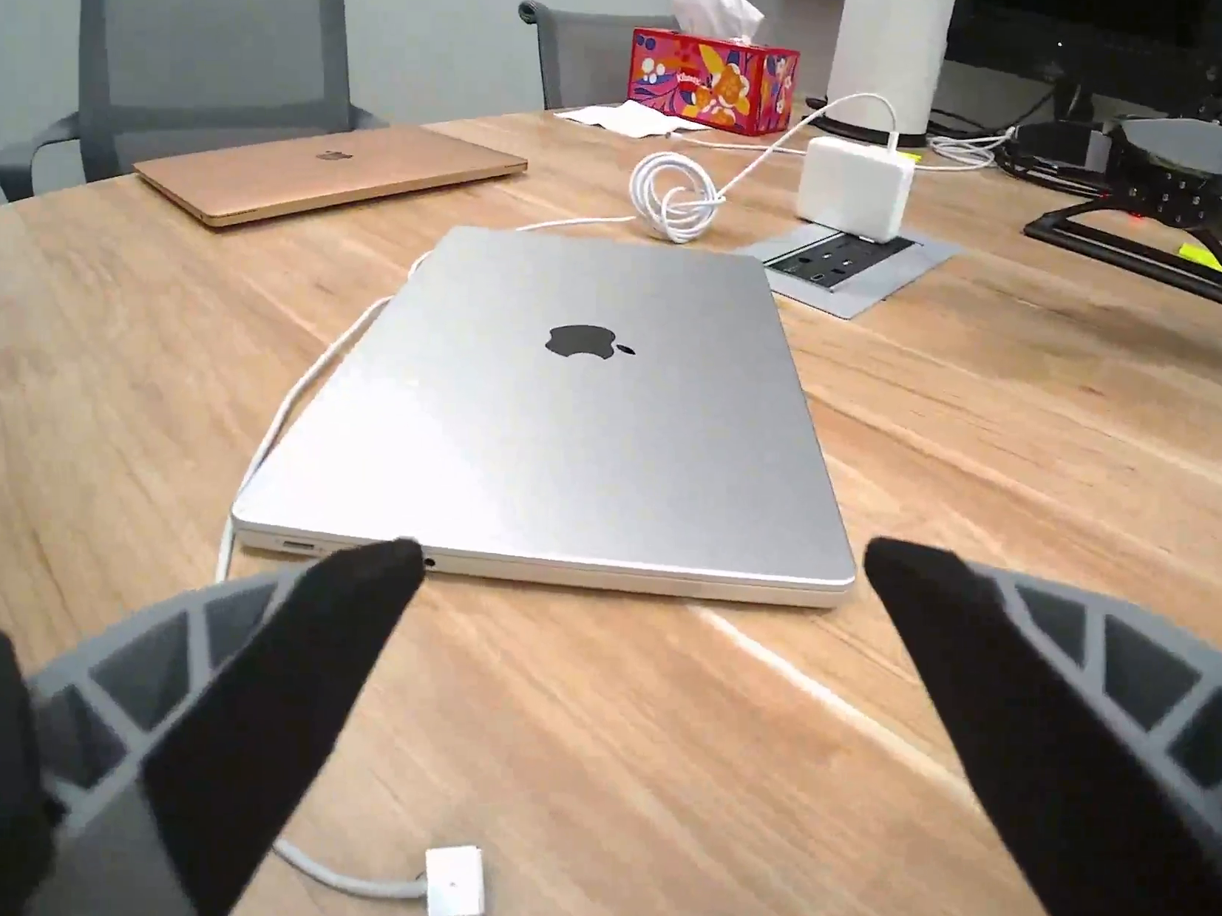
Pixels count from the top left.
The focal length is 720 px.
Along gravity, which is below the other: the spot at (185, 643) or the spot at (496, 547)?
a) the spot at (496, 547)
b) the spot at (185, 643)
a) the spot at (496, 547)
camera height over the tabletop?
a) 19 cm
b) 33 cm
a) 19 cm
